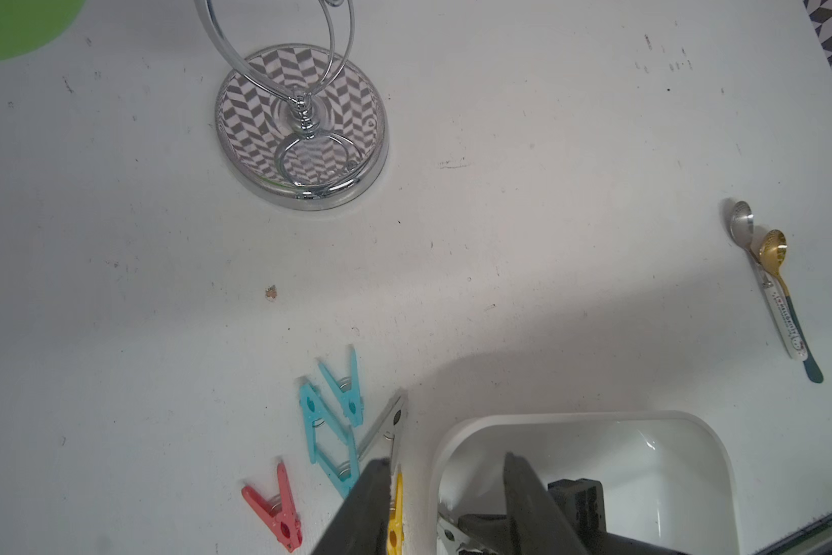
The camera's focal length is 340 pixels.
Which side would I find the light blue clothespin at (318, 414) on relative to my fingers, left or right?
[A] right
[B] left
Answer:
B
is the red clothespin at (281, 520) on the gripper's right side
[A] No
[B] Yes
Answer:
A
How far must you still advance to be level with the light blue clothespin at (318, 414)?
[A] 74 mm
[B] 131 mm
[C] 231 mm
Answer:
B
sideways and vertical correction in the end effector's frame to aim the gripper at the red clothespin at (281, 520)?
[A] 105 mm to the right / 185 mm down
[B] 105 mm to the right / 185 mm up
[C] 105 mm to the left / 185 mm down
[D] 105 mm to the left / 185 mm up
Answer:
C
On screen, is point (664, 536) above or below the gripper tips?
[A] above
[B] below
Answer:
B
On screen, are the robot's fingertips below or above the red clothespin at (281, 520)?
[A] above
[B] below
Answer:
A
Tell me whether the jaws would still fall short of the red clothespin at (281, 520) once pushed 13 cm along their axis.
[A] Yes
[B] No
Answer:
B
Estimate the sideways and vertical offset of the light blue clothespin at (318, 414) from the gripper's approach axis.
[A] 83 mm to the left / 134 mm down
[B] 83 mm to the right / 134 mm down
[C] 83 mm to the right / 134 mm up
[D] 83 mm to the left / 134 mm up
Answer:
A
